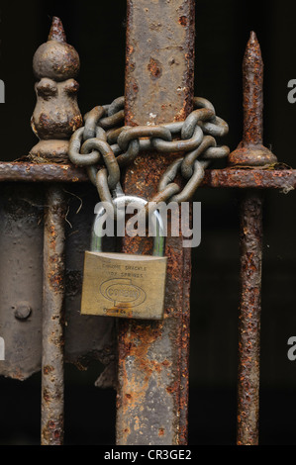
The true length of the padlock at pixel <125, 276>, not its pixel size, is 72 millimeters.
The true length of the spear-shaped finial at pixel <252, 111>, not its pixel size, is 85 millimeters.
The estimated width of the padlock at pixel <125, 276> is 50 millimeters.
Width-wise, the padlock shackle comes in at 43 millimeters.
